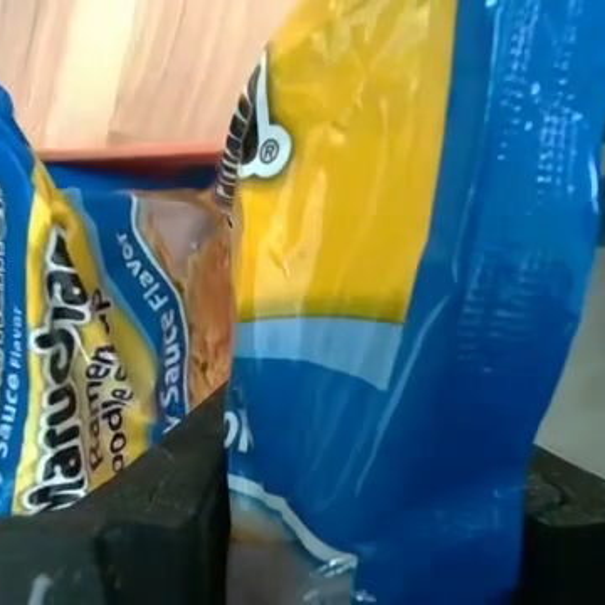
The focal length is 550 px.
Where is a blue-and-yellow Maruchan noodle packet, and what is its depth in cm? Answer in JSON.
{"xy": [412, 162], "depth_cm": 5.9}
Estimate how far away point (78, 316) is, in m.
0.134
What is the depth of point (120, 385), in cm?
15.0
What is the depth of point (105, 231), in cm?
14.9
